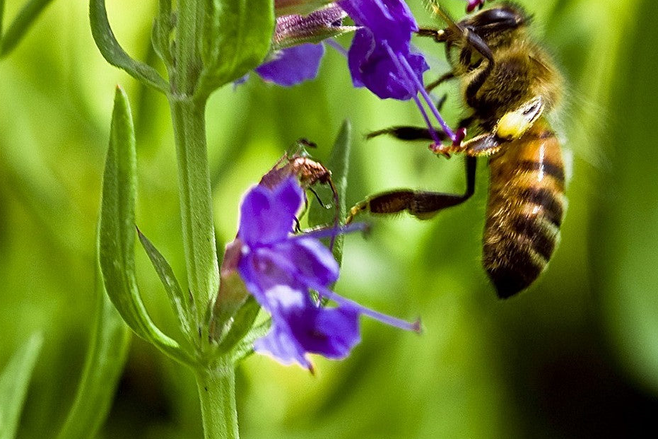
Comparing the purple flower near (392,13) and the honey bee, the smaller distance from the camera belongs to the purple flower.
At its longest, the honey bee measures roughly 2.1 cm.
